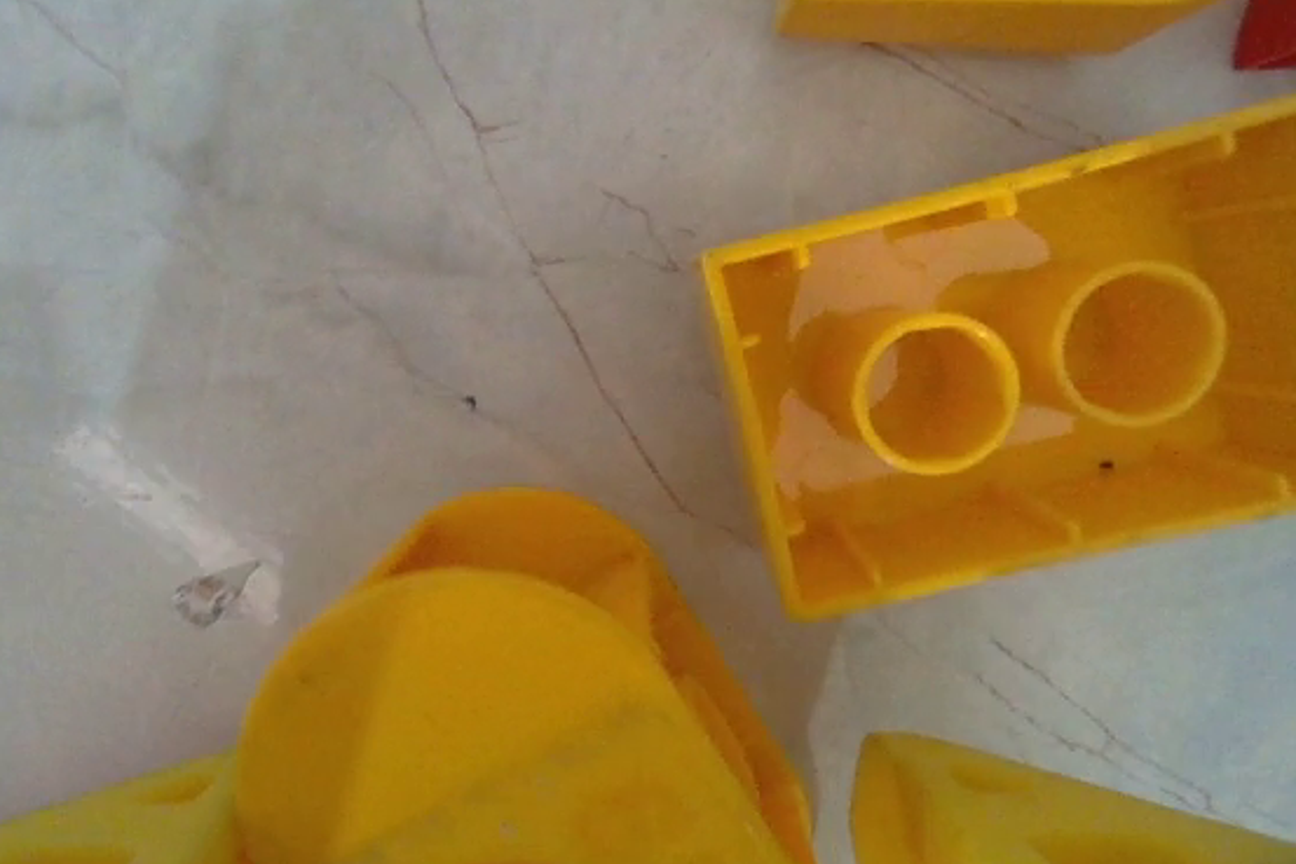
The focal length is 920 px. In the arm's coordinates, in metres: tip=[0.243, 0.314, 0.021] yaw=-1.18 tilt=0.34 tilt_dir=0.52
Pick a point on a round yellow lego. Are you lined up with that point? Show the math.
Round yellow lego: pixel (505, 717)
Where the gripper would land: (577, 785)
Error right in the picture ~ -0.004 m
Error up in the picture ~ 0.017 m
Picture right, in the arm's axes = (cos(yaw), sin(yaw)) = (cos(-1.18), sin(-1.18)) = (0.381, -0.925)
Picture up, in the arm's axes = (-sin(yaw), cos(yaw)) = (0.925, 0.381)
Move = error right * picture right + error up * picture up = -0.004 * (0.381, -0.925) + 0.017 * (0.925, 0.381) = (0.014, 0.010) m
Target = tip + move = (0.243, 0.314) + (0.014, 0.010) = (0.257, 0.324) m
Length of the move = sqrt(0.014**2 + 0.010**2) = 0.017 m
Lined up (within 0.02 m)? 0.017 < 0.02, so yes
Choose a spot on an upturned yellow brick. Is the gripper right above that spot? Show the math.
Upturned yellow brick: pixel (1020, 343)
Where the gripper would land: (577, 785)
Error right in the picture ~ 0.039 m
Error up in the picture ~ 0.044 m
Picture right, in the arm's axes = (cos(yaw), sin(yaw)) = (cos(-1.18), sin(-1.18)) = (0.381, -0.925)
Picture up, in the arm's axes = (-sin(yaw), cos(yaw)) = (0.925, 0.381)
Move = error right * picture right + error up * picture up = 0.039 * (0.381, -0.925) + 0.044 * (0.925, 0.381) = (0.056, -0.019) m
Target = tip + move = (0.243, 0.314) + (0.056, -0.019) = (0.299, 0.295) m
Length of the move = sqrt(0.056**2 + (-0.019)**2) = 0.059 m
Lined up (within 0.02 m)? 0.059 >= 0.02, so no
